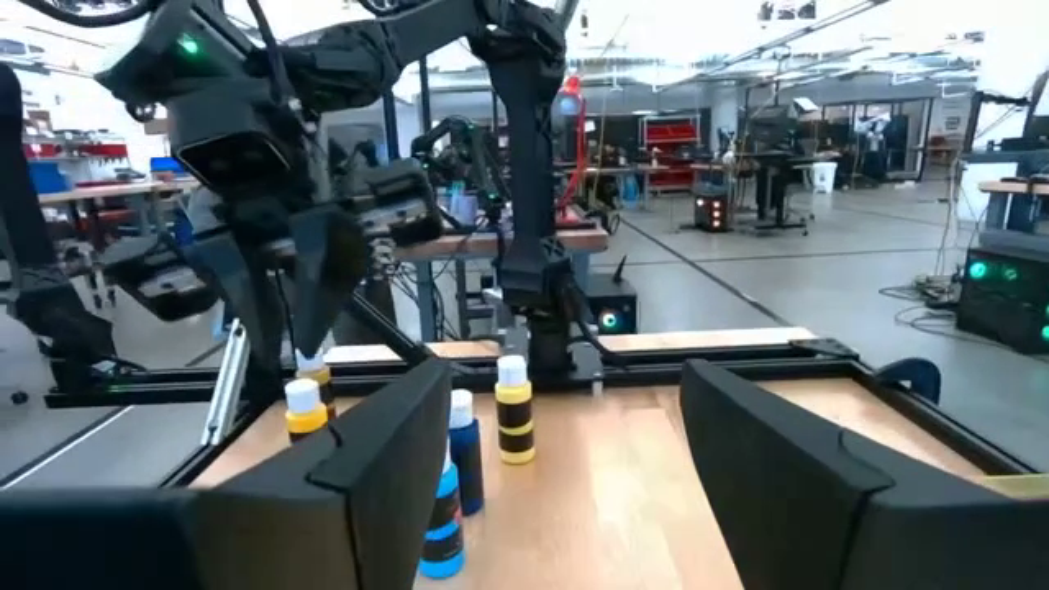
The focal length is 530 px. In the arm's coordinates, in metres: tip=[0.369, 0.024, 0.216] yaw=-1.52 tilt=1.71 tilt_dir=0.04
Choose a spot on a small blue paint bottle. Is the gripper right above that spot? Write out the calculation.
Small blue paint bottle: at (443, 559)
Where the gripper would land: below the image
Error right in the image ~ -0.078 m
Error up in the image ~ 0.212 m
Image right, in the arm's axes = (cos(yaw), sin(yaw)) = (cos(-1.52), sin(-1.52)) = (0.051, -0.999)
Image up, in the arm's axes = (-sin(yaw), cos(yaw)) = (0.999, 0.051)
Move = error right * image right + error up * image up = -0.078 * (0.051, -0.999) + 0.212 * (0.999, 0.051) = (0.208, 0.089) m
Goal = tip + move = (0.369, 0.024) + (0.208, 0.089) = (0.577, 0.113) m
Length of the move = sqrt(0.208**2 + 0.089**2) = 0.226 m
Lined up (within 0.02 m)? 0.226 >= 0.02, so no
